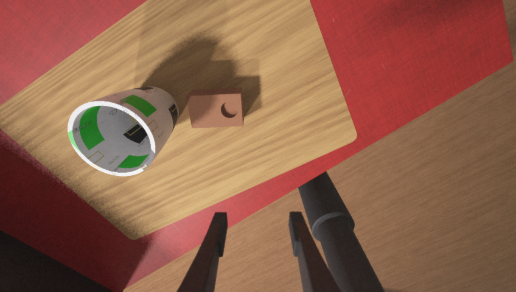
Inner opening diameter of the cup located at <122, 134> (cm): 8 centimeters
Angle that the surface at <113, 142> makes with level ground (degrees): 87°
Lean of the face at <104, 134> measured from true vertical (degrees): 3°
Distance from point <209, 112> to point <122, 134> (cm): 13 centimeters
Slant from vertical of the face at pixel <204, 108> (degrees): 90°
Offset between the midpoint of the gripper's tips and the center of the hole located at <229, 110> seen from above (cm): 4 centimeters
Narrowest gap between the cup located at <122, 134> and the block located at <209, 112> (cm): 2 centimeters
